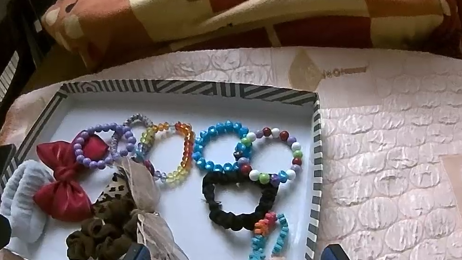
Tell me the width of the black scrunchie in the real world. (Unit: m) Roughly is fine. Roughly 0.06 m
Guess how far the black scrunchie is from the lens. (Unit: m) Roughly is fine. Roughly 0.23 m
